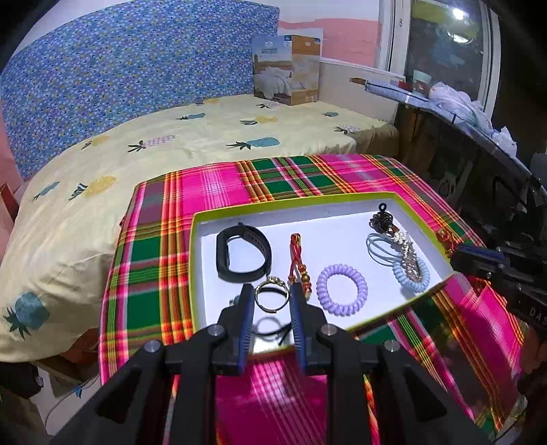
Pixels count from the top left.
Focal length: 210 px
**Question:** What's the range from the camera to pixel (317, 259)?
**Answer:** approximately 21.7 centimetres

**Question:** Estimate the true distance between pixel (121, 353) and pixel (317, 259).
**Answer:** approximately 21.5 centimetres

**Question:** Pixel (367, 290) nearer to the lens than pixel (312, 330)? (Y/N)
**Answer:** N

**Question:** In this picture, how far from the camera is pixel (417, 286)?
**Answer:** approximately 18.6 centimetres

**Question:** Measure the straight-line distance from pixel (426, 197) to pixel (416, 242).
**Answer:** approximately 16.8 centimetres

**Question:** Find the distance between pixel (416, 242) and the camera.
**Answer:** approximately 24.1 centimetres

**Question:** What's the spatial distance between pixel (312, 330) and pixel (417, 286)?
**Answer:** approximately 17.7 centimetres

**Question:** Depth of pixel (426, 197) from the viewer?
**Answer:** approximately 33.4 centimetres

